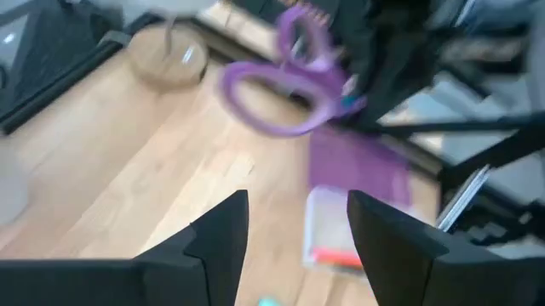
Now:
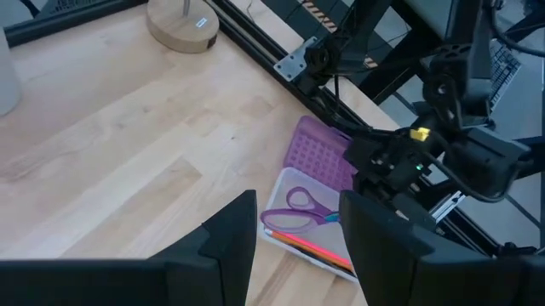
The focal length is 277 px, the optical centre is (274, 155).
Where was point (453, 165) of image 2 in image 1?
moved
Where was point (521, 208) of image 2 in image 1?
hidden
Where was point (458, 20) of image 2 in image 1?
moved
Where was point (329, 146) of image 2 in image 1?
[347, 152]
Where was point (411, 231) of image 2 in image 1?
on the gripper
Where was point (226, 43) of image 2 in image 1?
[217, 69]
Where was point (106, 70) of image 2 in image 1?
[108, 134]
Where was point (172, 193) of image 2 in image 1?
hidden
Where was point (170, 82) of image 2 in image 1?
[175, 127]
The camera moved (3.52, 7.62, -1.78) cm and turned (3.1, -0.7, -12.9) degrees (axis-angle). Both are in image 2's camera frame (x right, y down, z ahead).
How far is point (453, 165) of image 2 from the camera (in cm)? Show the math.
Match in image 1: it moved, so can't triangulate
Depth by eye ≈ 34.7 cm
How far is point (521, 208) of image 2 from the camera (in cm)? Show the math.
Match in image 1: hidden, so can't triangulate
Depth by eye ≈ 249.6 cm
